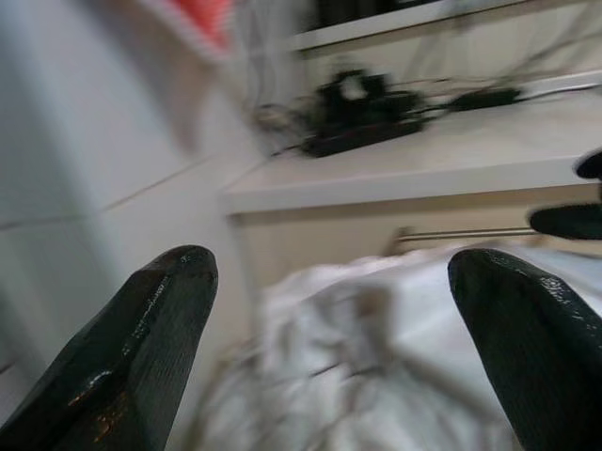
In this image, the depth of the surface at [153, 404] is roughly 3 inches.
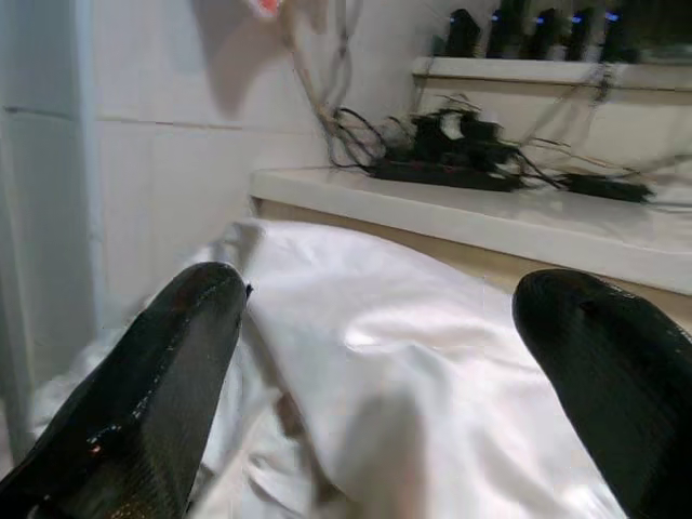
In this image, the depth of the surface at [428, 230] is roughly 19 inches.
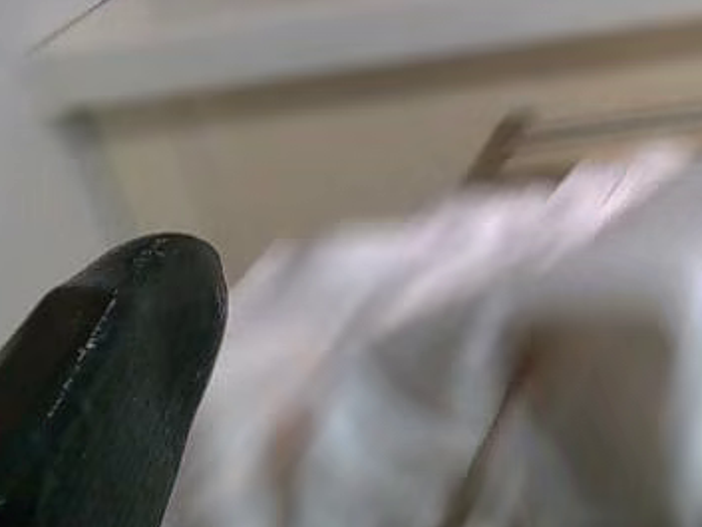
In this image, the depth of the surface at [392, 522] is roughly 6 inches.
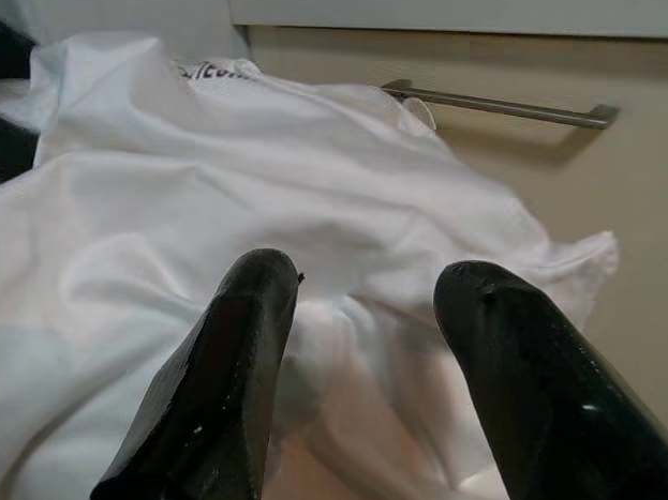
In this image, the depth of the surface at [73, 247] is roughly 6 inches.
